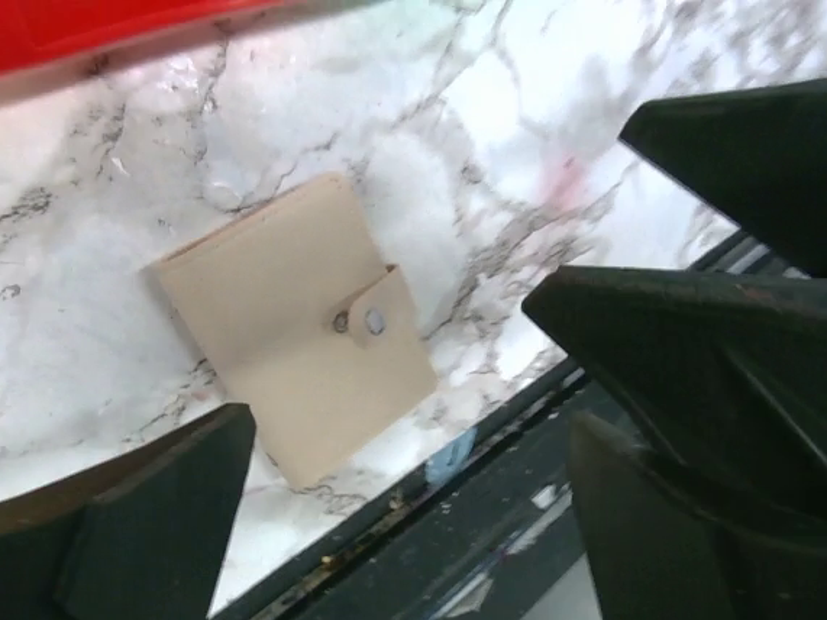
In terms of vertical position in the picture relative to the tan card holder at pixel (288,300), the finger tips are further down.
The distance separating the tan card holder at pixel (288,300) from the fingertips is 3.5 inches.
